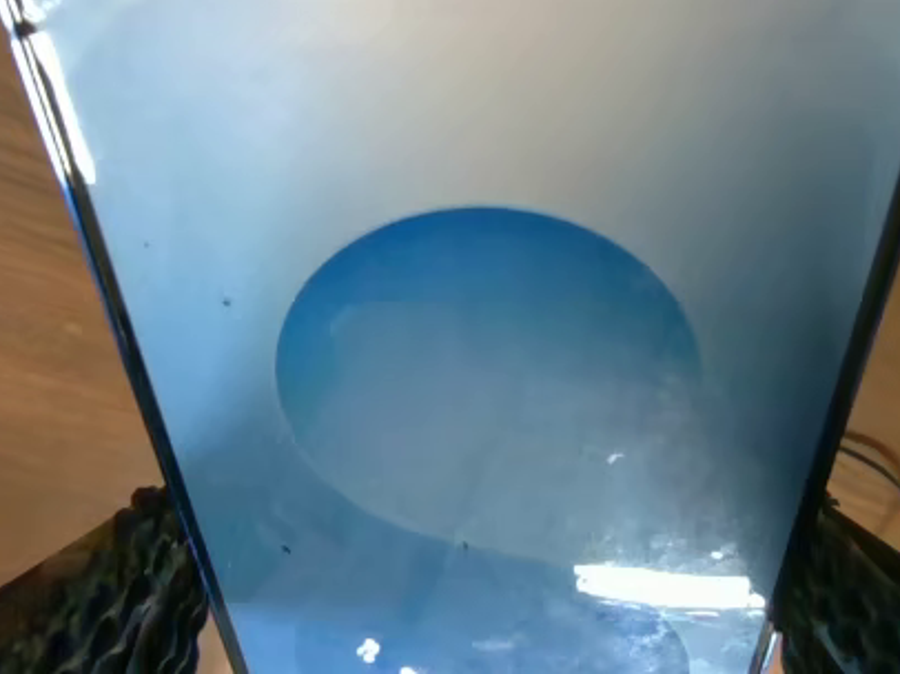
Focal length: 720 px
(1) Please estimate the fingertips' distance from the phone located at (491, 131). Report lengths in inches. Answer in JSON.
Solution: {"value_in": 2.3}
